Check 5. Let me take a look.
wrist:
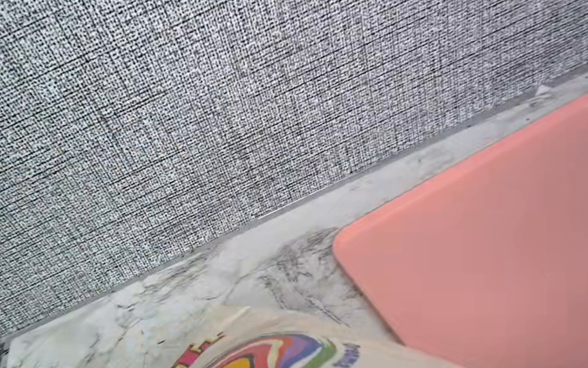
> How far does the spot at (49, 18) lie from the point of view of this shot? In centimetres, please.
41.1 cm
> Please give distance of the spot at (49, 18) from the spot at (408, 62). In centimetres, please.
40.4 cm
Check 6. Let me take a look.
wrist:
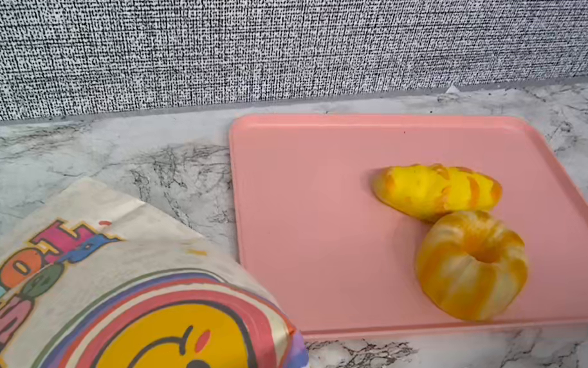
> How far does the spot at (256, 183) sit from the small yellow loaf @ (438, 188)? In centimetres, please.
17.8 cm
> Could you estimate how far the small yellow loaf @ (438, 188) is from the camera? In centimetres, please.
43.6 cm
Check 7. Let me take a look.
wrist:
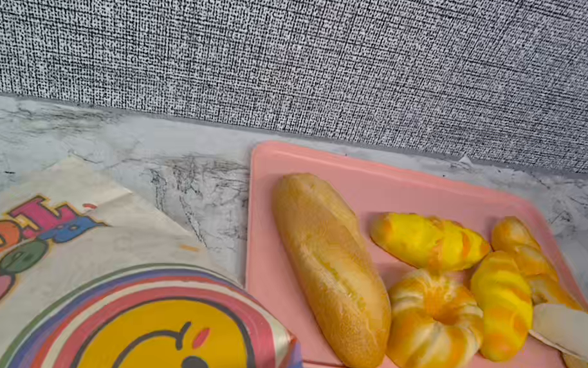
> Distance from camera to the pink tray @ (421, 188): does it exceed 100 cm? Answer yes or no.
No
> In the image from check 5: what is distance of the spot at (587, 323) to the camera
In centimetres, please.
36.0 cm
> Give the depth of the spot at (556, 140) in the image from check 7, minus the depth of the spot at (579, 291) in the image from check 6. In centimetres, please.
27.1 cm
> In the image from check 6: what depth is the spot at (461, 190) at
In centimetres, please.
43.7 cm
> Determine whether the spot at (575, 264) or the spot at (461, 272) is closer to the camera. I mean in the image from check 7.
The spot at (461, 272)
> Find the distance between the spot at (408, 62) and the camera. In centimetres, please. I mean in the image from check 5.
57.7 cm
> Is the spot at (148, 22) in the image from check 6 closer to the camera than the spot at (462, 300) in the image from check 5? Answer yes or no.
No
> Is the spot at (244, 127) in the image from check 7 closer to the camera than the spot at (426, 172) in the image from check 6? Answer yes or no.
No
